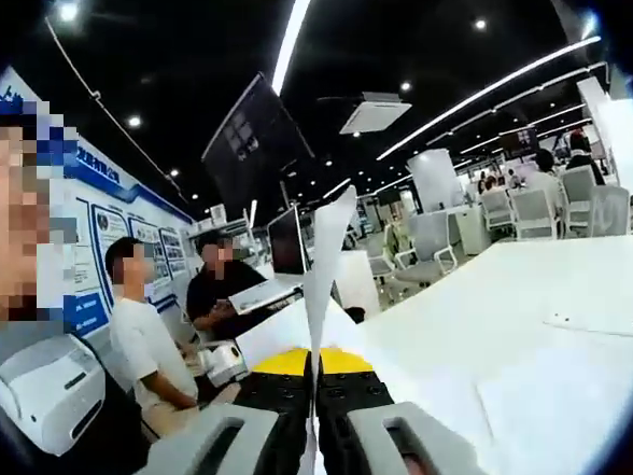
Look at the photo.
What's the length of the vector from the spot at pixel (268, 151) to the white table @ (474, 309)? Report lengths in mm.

783 mm.

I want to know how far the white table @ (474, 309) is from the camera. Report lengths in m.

0.439 m.

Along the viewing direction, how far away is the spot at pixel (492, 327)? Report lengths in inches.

13.2 in.

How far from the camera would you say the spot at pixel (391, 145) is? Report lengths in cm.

494.7 cm.

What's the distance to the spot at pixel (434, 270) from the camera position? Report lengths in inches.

75.3 in.

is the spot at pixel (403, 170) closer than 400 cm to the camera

Nope.

